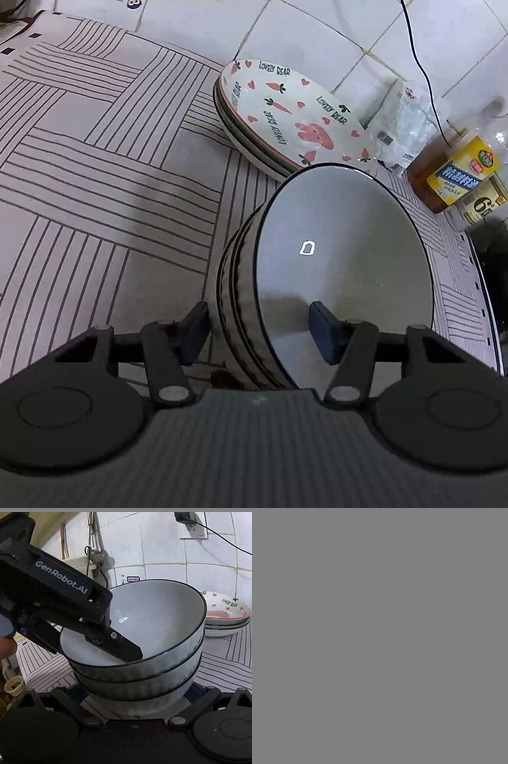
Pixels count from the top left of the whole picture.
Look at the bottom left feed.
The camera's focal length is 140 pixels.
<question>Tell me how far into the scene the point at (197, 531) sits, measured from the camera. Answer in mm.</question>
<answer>The camera is 288 mm from the point at (197, 531).</answer>
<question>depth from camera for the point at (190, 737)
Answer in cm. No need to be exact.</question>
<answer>The point at (190, 737) sits about 4 cm away.</answer>
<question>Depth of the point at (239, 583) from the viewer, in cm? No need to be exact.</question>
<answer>The point at (239, 583) sits about 29 cm away.</answer>
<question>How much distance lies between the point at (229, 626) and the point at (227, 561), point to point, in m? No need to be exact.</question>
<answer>Approximately 0.24 m.</answer>
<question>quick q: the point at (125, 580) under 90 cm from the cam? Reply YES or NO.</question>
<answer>YES</answer>
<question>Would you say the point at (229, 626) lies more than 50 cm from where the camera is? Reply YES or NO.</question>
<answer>NO</answer>
